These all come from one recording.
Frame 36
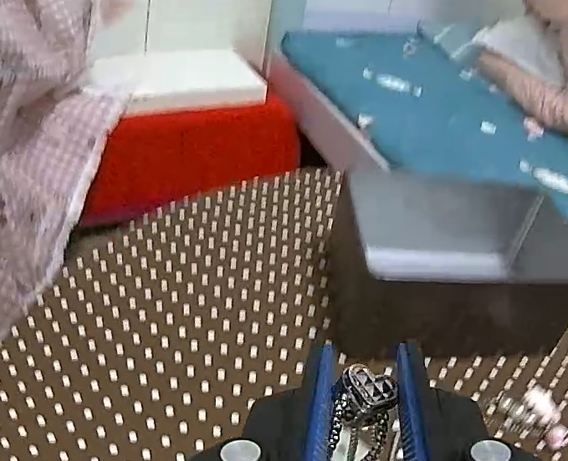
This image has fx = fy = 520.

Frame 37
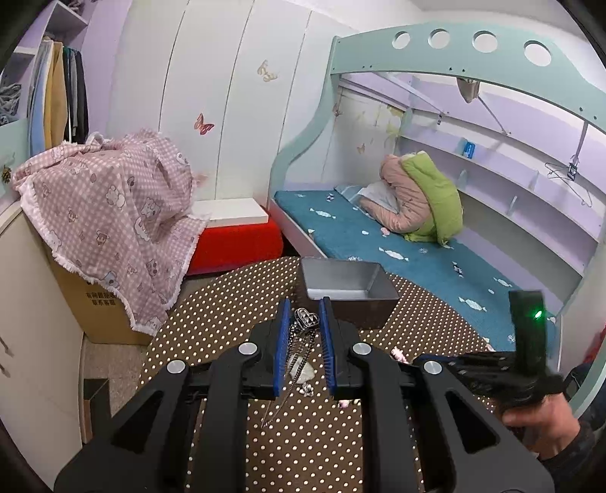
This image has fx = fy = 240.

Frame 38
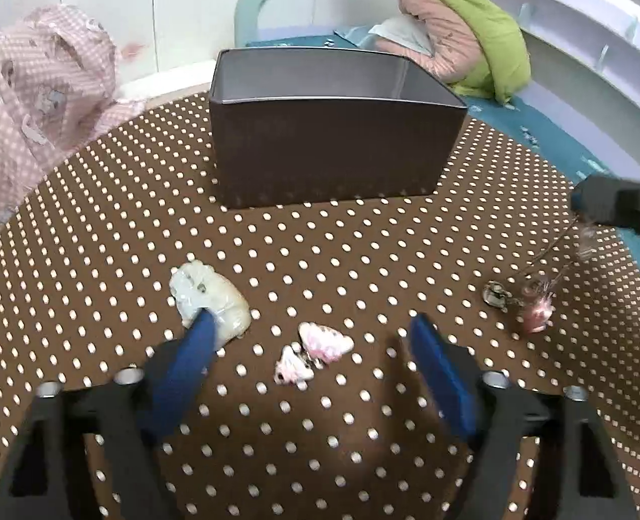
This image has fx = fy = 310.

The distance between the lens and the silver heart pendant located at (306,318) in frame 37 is 12 cm.
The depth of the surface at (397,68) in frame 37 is 83 cm.
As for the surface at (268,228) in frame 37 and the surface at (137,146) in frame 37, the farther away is the surface at (268,228) in frame 37.
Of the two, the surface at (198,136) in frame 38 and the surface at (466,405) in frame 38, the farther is the surface at (198,136) in frame 38.
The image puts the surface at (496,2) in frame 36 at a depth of 171 cm.
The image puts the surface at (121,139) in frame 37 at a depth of 82 cm.
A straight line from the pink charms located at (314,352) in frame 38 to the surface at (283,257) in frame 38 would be 5 cm long.
